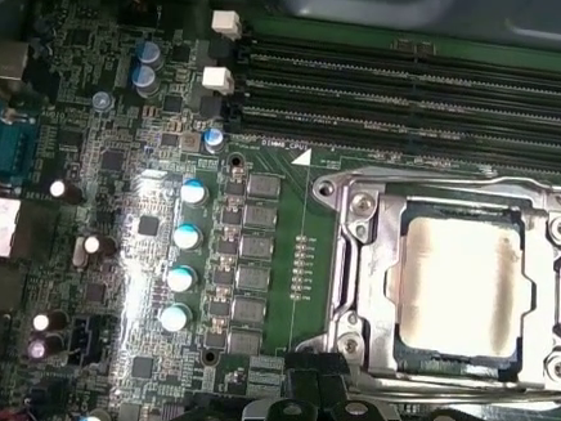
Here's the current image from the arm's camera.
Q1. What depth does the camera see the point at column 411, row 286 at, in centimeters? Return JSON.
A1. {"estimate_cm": 17.1}

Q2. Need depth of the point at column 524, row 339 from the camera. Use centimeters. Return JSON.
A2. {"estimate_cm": 17.0}

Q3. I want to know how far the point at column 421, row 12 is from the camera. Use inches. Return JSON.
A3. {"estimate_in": 7.1}

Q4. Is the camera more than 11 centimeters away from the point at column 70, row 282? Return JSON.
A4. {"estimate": true}

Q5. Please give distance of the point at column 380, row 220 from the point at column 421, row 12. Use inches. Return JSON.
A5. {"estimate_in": 3.1}

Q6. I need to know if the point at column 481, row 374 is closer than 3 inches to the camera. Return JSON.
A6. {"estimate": false}

